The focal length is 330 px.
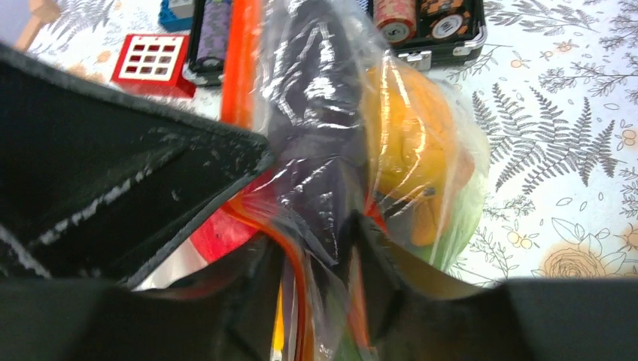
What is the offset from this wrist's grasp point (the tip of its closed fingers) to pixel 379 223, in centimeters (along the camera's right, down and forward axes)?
(2.8, 0.0, 0.3)

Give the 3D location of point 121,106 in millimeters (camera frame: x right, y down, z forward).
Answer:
(-56, -22, 90)

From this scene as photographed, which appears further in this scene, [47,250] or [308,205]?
[308,205]

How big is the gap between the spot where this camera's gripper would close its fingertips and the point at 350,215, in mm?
20

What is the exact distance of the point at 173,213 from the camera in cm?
10.4

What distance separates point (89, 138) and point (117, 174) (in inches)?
0.46

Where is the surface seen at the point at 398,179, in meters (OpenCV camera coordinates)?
(0.036, -0.002, 0.153)

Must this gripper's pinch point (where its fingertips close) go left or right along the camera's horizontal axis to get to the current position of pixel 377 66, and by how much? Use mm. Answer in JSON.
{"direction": "right", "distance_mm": 27}

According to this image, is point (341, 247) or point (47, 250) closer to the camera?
point (47, 250)

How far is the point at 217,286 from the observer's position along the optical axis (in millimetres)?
71

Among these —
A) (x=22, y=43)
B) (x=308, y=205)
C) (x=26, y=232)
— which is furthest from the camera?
(x=22, y=43)

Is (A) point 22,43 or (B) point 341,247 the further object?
(A) point 22,43

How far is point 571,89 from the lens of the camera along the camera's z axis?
0.925 feet

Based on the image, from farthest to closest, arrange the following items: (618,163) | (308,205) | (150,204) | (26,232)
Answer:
(618,163) → (308,205) → (150,204) → (26,232)

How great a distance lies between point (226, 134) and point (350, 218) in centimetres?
5.9

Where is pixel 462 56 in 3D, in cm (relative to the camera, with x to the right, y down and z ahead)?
(12.4, -11.3, 28.5)

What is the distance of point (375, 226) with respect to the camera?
0.13 metres

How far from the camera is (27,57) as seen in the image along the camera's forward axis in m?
0.07

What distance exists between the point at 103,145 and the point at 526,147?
30.5 cm

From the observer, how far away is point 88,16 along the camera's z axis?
1.539ft

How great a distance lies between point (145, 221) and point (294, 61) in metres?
0.08

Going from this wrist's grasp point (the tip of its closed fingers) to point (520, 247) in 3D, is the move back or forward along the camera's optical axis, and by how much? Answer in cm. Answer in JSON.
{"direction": "forward", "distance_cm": 11.4}

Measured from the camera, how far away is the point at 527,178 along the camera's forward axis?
10.79 inches

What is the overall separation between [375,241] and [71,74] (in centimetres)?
9.7

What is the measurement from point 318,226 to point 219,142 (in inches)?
1.91

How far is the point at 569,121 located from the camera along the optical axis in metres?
0.28

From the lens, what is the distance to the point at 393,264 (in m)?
0.09
